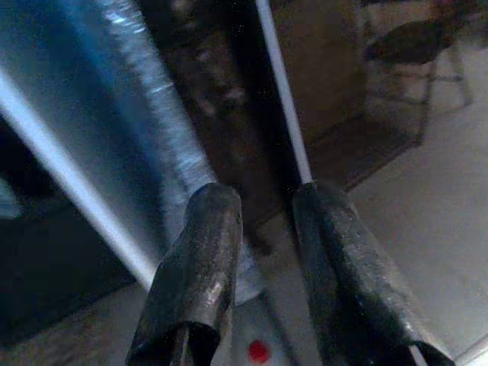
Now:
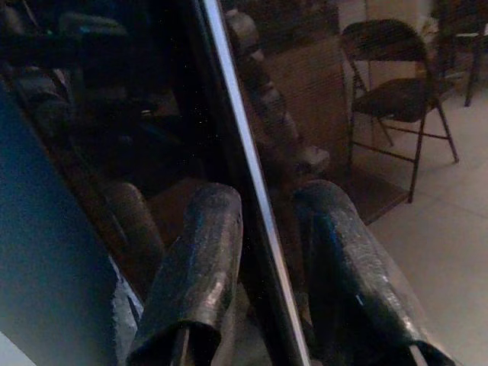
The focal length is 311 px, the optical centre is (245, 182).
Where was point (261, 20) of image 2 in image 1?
out of view
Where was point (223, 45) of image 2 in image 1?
out of view
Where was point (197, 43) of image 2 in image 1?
out of view
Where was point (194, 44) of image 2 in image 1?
out of view
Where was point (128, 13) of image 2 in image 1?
out of view
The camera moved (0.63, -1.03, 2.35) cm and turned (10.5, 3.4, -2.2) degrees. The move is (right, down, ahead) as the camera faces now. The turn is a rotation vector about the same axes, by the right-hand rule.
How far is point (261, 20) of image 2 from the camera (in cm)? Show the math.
Same point in image 1: out of view, so can't triangulate
Depth by eye ~ 10.1 cm
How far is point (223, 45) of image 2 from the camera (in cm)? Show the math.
Same point in image 1: out of view, so can't triangulate
Depth by eye ~ 9.3 cm
